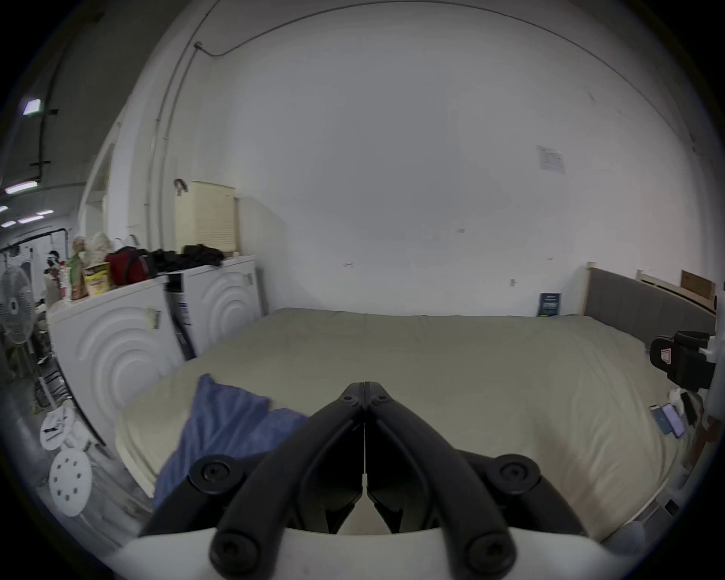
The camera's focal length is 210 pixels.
[request] Which of point (430, 165) and point (224, 127) is the camera farther from?
[reply] Point (224, 127).
[request] Estimate the distance between the camera and point (357, 150). Use mm. Roughly is fine. Don't use digits.
[reply] One thousand one hundred three millimetres.
[request] Depth of point (214, 438) from the viewer? Use mm. Roughly is fine. Don't use digits.
[reply] Three hundred forty-five millimetres.
[request] Need the closer of point (280, 360) and point (286, 275) to the camera.
[reply] Point (280, 360).
[request] Quick one: depth of point (253, 285)? Use mm. Roughly is fine. Don't use digits.
[reply] One thousand two hundred twenty-two millimetres.
